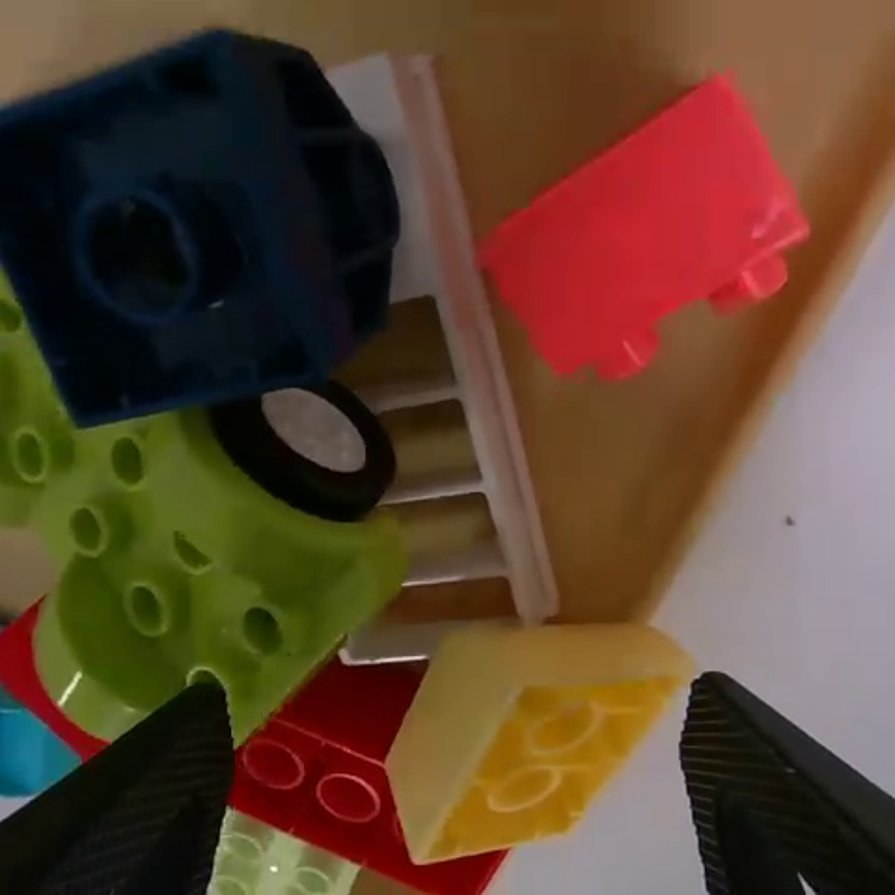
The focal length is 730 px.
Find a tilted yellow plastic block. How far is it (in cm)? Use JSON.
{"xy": [534, 748], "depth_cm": 10.8}
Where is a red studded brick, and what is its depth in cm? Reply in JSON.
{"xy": [349, 797], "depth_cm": 14.1}
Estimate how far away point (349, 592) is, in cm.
10.3
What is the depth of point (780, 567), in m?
0.129
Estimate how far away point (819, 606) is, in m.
0.130
